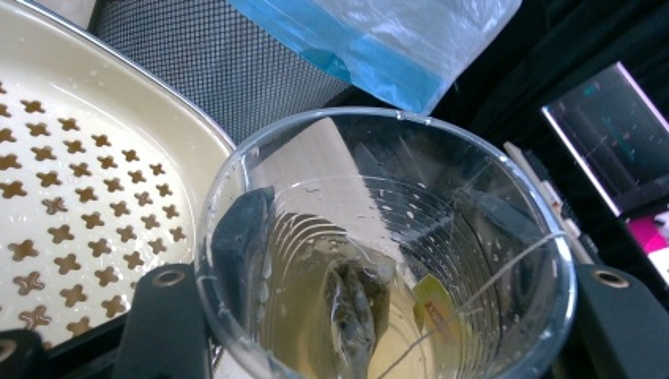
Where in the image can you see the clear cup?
(387,261)

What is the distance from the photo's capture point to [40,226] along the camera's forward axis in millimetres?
117

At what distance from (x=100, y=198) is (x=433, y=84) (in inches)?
6.78

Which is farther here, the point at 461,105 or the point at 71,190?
the point at 461,105

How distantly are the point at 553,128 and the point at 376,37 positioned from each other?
6.278 ft

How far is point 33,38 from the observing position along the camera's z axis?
5.17 inches

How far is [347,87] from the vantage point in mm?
278

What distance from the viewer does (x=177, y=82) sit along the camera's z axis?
23.9cm

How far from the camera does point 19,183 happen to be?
119 mm

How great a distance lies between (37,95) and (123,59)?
1.42 inches

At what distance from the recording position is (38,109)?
0.137 meters

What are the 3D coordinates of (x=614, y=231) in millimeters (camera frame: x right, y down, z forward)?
(1285, 193, 1558)

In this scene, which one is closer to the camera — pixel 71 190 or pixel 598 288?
pixel 598 288

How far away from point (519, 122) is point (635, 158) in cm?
52.1

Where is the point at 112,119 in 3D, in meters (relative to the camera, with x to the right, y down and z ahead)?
(-0.101, -0.032, 0.155)

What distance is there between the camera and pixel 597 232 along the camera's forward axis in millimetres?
1604

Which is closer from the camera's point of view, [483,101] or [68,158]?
[68,158]

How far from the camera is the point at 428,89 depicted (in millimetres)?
195
